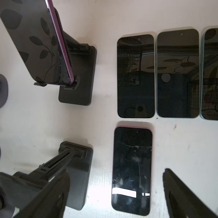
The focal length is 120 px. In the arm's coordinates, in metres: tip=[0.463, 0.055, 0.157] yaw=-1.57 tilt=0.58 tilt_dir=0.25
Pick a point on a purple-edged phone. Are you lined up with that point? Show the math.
Purple-edged phone: pixel (27, 37)
Going straight down, the gripper lands at: (126, 141)
Error right in the picture ≈ -0.116 m
Error up in the picture ≈ 0.135 m
Picture right, in the arm's axes = (cos(yaw), sin(yaw)) = (cos(-1.57), sin(-1.57)) = (0.001, -1.000)
Picture up, in the arm's axes = (-sin(yaw), cos(yaw)) = (1.000, 0.001)
Move = error right × picture right + error up × picture up = -0.116 × (0.001, -1.000) + 0.135 × (1.000, 0.001) = (0.135, 0.116) m
Goal = tip + move = (0.463, 0.055) + (0.135, 0.116) = (0.598, 0.171) m
Length of the move = √(0.135² + 0.116²) = 0.178 m
Lined up (within 0.02 m)? 0.178 ≥ 0.02, so no
